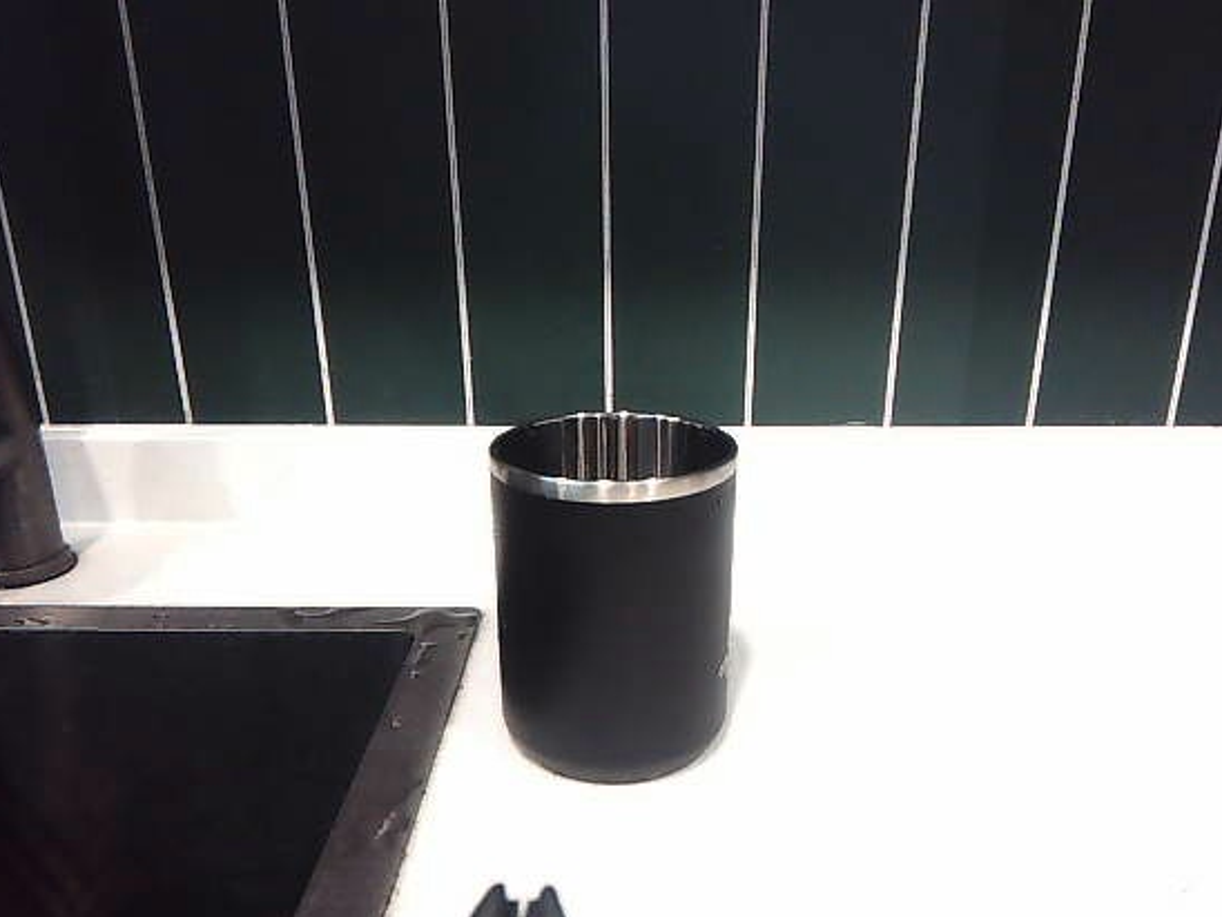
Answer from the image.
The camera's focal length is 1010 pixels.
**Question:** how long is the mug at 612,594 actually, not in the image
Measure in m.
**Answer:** 0.134

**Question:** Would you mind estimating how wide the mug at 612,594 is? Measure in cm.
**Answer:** 8.0

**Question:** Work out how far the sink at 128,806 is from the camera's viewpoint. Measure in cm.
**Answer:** 47.0

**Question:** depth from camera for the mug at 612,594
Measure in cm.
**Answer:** 32.1

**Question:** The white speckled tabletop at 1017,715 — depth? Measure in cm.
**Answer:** 39.0

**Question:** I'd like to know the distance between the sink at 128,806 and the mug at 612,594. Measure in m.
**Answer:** 0.290

